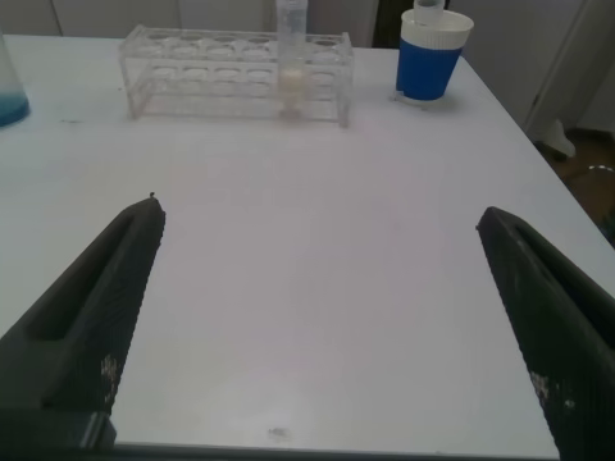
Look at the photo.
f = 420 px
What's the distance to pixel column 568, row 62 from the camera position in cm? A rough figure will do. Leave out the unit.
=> 146
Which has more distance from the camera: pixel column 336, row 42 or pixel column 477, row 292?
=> pixel column 336, row 42
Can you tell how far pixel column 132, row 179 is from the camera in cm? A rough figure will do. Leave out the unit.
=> 37
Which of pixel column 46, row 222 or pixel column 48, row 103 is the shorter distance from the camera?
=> pixel column 46, row 222
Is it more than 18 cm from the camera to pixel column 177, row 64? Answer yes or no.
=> Yes.
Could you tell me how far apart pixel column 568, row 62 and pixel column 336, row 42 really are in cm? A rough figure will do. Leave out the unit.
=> 136
